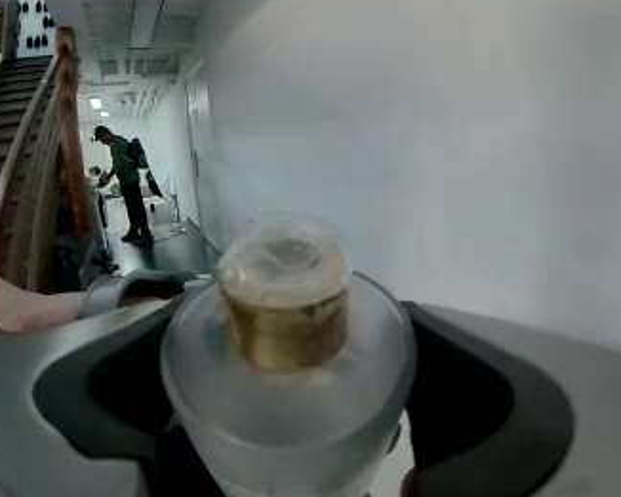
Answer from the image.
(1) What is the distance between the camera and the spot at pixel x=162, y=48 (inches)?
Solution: Maybe 99 in.
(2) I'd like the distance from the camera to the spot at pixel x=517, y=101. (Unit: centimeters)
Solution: That's 56 cm.
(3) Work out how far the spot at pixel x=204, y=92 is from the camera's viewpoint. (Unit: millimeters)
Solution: Roughly 2445 mm.
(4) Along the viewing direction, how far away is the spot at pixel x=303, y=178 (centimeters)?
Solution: I'd say 143 cm.
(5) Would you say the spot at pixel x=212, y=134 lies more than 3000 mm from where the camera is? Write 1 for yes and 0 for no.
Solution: 0
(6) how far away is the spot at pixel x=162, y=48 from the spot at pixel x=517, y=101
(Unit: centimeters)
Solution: It's about 353 cm.
